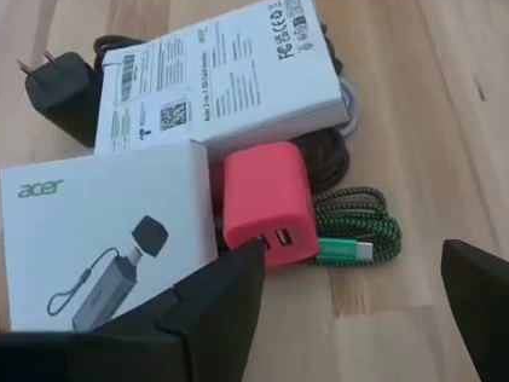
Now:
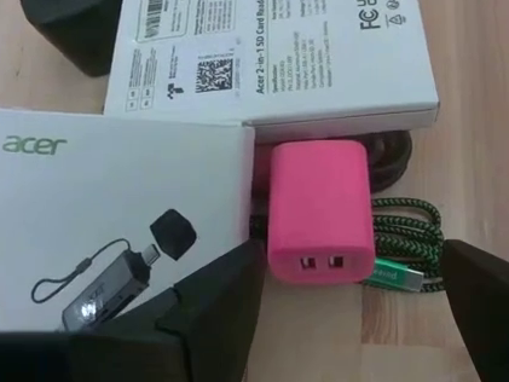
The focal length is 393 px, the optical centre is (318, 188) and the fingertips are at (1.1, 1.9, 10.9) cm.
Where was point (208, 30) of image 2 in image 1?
[166, 86]
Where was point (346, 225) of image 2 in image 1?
[283, 201]
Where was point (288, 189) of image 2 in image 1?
[237, 185]
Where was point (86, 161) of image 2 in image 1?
[79, 192]
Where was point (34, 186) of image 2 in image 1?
[43, 220]
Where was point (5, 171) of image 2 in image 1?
[21, 212]
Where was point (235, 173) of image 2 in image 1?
[192, 180]
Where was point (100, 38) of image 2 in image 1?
[89, 114]
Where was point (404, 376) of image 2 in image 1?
[376, 340]
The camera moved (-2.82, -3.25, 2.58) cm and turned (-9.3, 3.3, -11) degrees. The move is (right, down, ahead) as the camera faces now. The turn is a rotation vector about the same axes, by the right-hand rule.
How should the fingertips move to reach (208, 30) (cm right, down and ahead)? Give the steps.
Match in image 1: (166, 86)
Lens distortion: small
Corrected for the turn = (166, 86) rotated by (9.3, -3.3, 11) degrees = (159, -22)
Shift in y = -22 - 30 = -52 px
Pixels from centre = -22 - 188 = -210 px
Depth = (focal length × move down - pixels from centre × move ahead) / shift = (393 × (-3.25) - (-210) × 2.58) / (-52) = (-1277.25 - (-541.8)) / (-52) = -735.45 / (-52) = 14.1 cm
Right of the camera = (x - centre x) × depth / focal length = (208 - 318) × 14.1 / 393 = -3.9 cm
Down from the camera = (y - centre y) × depth / focal length = (30 - 188) × 14.1 / 393 = -5.7 cm
Offset = (right, down, depth) - fingertips = (-3.9, -5.7, 14.1) - (1.1, 1.9, 10.9) = (-5.0, -7.6, 3.2) cm
Is that point where the fingertips would close? no
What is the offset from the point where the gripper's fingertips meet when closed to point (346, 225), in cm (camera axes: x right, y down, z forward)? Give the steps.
Match in image 1: (283, 201)
Lens distortion: small
Corrected for the turn = (283, 201) rotated by (9.3, -3.3, 11) degrees = (264, 128)
Shift in y = 128 - 225 = -97 px
Pixels from centre = 128 - 188 = -60 px
Depth = (focal length × move down - pixels from centre × move ahead) / shift = (393 × (-3.25) - (-60) × 2.58) / (-97) = (-1277.25 - (-154.8)) / (-97) = -1122.45 / (-97) = 11.6 cm
Right of the camera = (x - centre x) × depth / focal length = (346 - 318) × 11.6 / 393 = 0.8 cm
Down from the camera = (y - centre y) × depth / focal length = (225 - 188) × 11.6 / 393 = 1.1 cm
Offset = (right, down, depth) - fingertips = (0.8, 1.1, 11.6) - (1.1, 1.9, 10.9) = (-0.3, -0.8, 0.7) cm
Is that point where the fingertips would close? maybe
